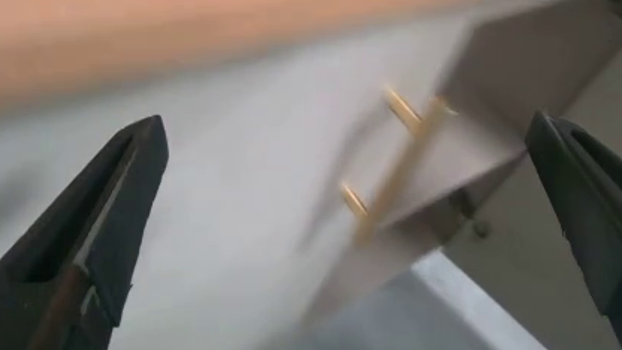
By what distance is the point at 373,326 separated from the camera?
93.3 centimetres

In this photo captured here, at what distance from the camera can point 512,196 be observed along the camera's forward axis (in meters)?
0.768

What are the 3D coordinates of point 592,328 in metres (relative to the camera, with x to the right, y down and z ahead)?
(0.436, 0.237, 0.760)

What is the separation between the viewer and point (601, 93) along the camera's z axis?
0.603m

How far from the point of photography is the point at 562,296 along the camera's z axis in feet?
2.537

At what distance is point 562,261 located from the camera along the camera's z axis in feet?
2.451

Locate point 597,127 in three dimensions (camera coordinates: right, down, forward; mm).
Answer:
(368, -60, 620)

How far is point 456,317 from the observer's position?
39.07 inches

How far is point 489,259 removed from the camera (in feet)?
2.805

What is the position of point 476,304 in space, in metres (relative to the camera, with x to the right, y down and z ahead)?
(0.341, 0.267, 1.019)

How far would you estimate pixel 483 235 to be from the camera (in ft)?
2.772

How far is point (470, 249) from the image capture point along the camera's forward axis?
0.881 m
